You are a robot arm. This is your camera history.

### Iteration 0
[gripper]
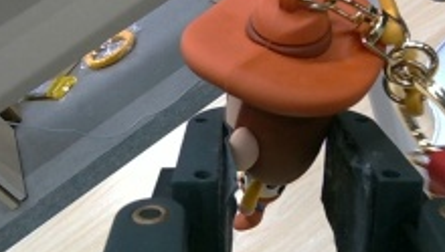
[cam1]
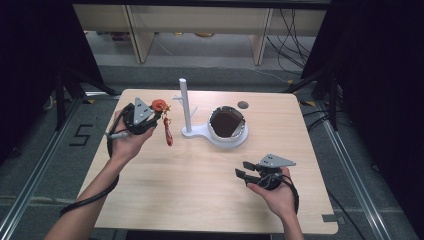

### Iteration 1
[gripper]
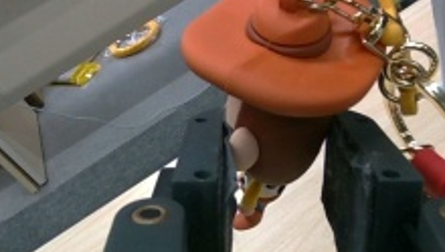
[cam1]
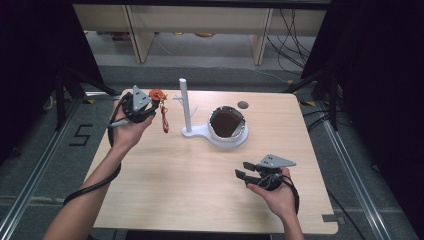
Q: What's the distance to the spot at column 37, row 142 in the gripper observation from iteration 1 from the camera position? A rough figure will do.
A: It's 2.0 metres away.
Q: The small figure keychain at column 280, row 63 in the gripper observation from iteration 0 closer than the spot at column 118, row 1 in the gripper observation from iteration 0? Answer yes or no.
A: Yes
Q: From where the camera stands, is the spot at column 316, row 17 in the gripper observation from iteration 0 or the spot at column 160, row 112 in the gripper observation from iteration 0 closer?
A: The closer one is the spot at column 316, row 17 in the gripper observation from iteration 0.
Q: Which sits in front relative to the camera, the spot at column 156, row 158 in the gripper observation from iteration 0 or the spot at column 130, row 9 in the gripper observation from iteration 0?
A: the spot at column 156, row 158 in the gripper observation from iteration 0
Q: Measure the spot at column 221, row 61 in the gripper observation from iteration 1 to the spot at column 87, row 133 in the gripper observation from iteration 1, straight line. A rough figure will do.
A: It comes to 1.9 metres.
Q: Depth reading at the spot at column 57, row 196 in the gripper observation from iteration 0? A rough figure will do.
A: It's about 1.7 metres away.
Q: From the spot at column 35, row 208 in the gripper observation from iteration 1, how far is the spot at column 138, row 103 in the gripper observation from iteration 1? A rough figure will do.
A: Around 0.6 metres, point to point.
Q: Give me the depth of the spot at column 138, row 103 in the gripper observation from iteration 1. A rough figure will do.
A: Looks like 1.9 metres.
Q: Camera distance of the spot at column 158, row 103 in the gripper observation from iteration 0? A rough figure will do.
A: Roughly 1.9 metres.
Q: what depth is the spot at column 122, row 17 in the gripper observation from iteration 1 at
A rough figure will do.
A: Approximately 1.6 metres.
